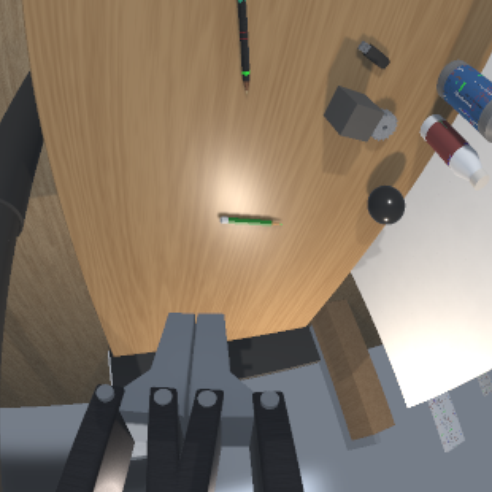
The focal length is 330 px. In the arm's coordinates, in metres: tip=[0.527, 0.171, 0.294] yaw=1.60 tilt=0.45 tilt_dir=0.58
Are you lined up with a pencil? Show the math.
Pencil: pixel (243, 24)
Where the gripper would land: (144, 47)
Error right in the image ~ 0.094 m
Error up in the image ~ 0.015 m
Image right, in the arm's axes = (cos(yaw), sin(yaw)) = (cos(1.60), sin(1.60)) = (-0.029, 1.000)
Image up, in the arm's axes = (-sin(yaw), cos(yaw)) = (-1.000, -0.029)
Move = error right * image right + error up * image up = 0.094 * (-0.029, 1.000) + 0.015 * (-1.000, -0.029) = (-0.018, 0.094) m
Target = tip + move = (0.527, 0.171) + (-0.018, 0.094) = (0.509, 0.265) m
Distance to move = sqrt((-0.018)**2 + 0.094**2) = 0.096 m
Lined up (within 0.02 m)? 0.096 >= 0.02, so no
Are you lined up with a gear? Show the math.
Gear: pixel (384, 126)
Where the gripper would land: (144, 47)
Error right in the image ~ 0.301 m
Error up in the image ~ -0.121 m
Image right, in the arm's axes = (cos(yaw), sin(yaw)) = (cos(1.60), sin(1.60)) = (-0.029, 1.000)
Image up, in the arm's axes = (-sin(yaw), cos(yaw)) = (-1.000, -0.029)
Move = error right * image right + error up * image up = 0.301 * (-0.029, 1.000) + (-0.121) * (-1.000, -0.029) = (0.112, 0.305) m
Target = tip + move = (0.527, 0.171) + (0.112, 0.305) = (0.639, 0.476) m
Distance to move = sqrt(0.112**2 + 0.305**2) = 0.325 m
Lined up (within 0.02 m)? 0.325 >= 0.02, so no
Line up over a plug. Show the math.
Plug: pixel (373, 54)
Where the gripper would land: (144, 47)
Error right in the image ~ 0.251 m
Error up in the image ~ -0.016 m
Image right, in the arm's axes = (cos(yaw), sin(yaw)) = (cos(1.60), sin(1.60)) = (-0.029, 1.000)
Image up, in the arm's axes = (-sin(yaw), cos(yaw)) = (-1.000, -0.029)
Move = error right * image right + error up * image up = 0.251 * (-0.029, 1.000) + (-0.016) * (-1.000, -0.029) = (0.009, 0.251) m
Target = tip + move = (0.527, 0.171) + (0.009, 0.251) = (0.536, 0.422) m
Distance to move = sqrt(0.009**2 + 0.251**2) = 0.251 m
Lined up to begin with (within 0.02 m)? 0.251 >= 0.02, so no
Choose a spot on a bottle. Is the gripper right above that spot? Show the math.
Bottle: pixel (483, 105)
Where the gripper would land: (144, 47)
Error right in the image ~ 0.382 m
Error up in the image ~ -0.030 m
Image right, in the arm's axes = (cos(yaw), sin(yaw)) = (cos(1.60), sin(1.60)) = (-0.029, 1.000)
Image up, in the arm's axes = (-sin(yaw), cos(yaw)) = (-1.000, -0.029)
Move = error right * image right + error up * image up = 0.382 * (-0.029, 1.000) + (-0.030) * (-1.000, -0.029) = (0.019, 0.383) m
Target = tip + move = (0.527, 0.171) + (0.019, 0.383) = (0.546, 0.554) m
Distance to move = sqrt(0.019**2 + 0.383**2) = 0.383 m
Lined up (within 0.02 m)? 0.383 >= 0.02, so no
